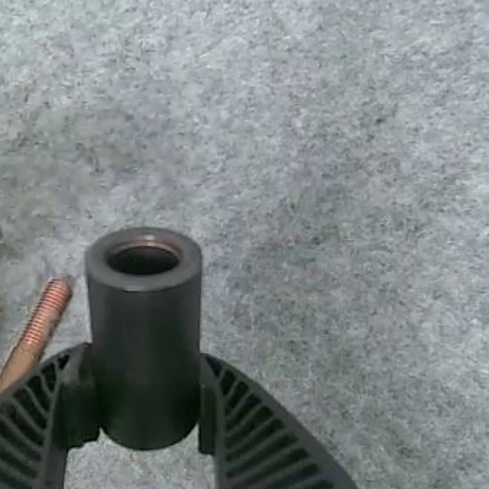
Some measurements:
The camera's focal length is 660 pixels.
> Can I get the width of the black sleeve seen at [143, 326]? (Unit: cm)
about 2.0 cm
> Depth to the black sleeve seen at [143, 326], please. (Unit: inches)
about 4.3 in
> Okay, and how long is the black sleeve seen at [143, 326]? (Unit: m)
about 0.043 m
